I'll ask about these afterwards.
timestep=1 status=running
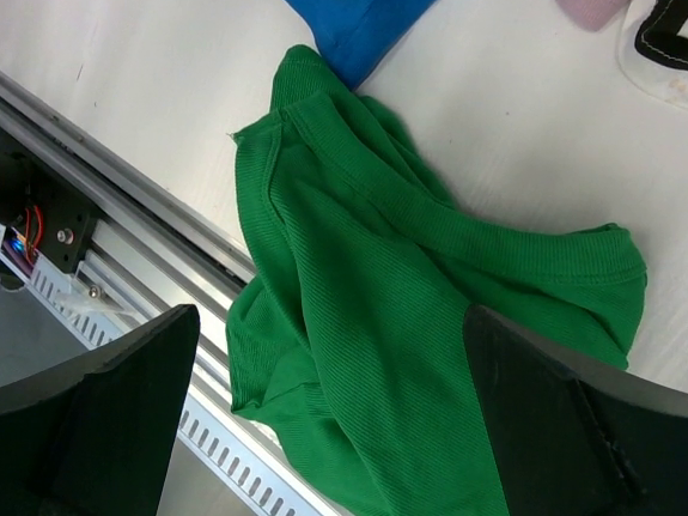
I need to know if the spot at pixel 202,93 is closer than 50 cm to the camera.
yep
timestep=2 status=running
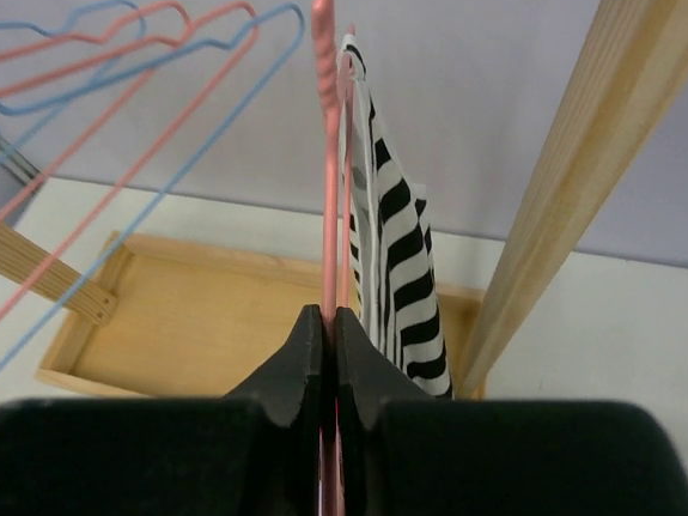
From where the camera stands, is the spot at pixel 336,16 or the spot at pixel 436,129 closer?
spot at pixel 336,16
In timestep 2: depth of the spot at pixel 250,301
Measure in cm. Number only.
68.2
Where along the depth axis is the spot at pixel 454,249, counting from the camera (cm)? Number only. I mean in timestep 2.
69.3
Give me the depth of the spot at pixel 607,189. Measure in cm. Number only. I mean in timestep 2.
16.3
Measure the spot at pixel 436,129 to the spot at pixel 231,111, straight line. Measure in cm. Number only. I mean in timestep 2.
25.6
